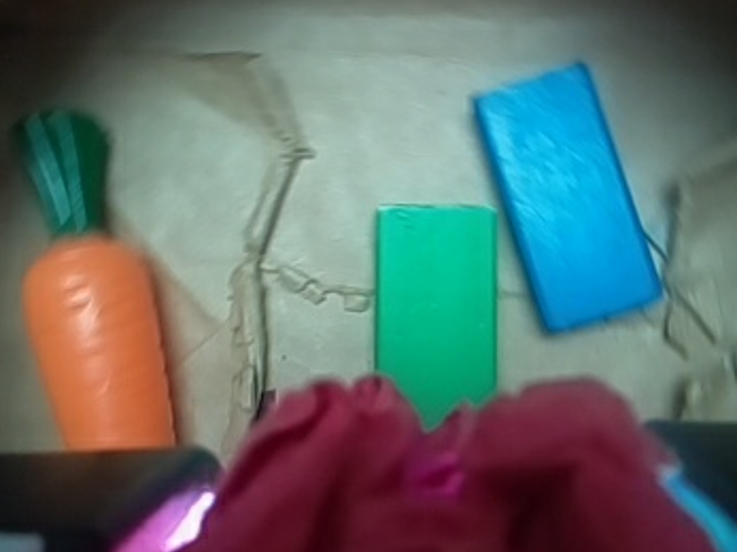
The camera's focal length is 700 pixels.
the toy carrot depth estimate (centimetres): 16.4
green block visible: Yes
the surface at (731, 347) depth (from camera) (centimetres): 17.4
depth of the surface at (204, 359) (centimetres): 18.5
